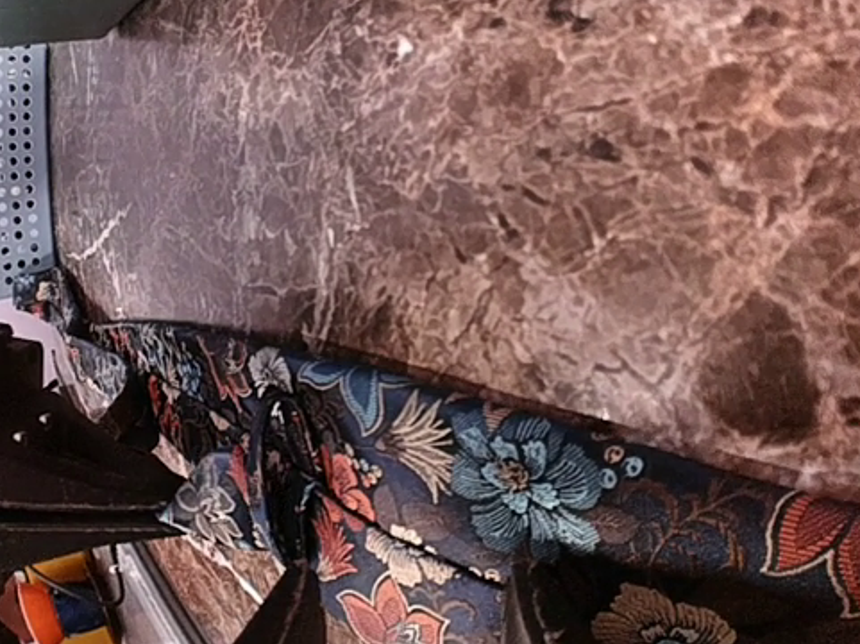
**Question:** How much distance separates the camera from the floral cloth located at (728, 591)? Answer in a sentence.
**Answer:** The camera is separated from the floral cloth located at (728, 591) by 6.4 cm.

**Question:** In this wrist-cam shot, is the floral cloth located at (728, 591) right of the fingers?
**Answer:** Yep

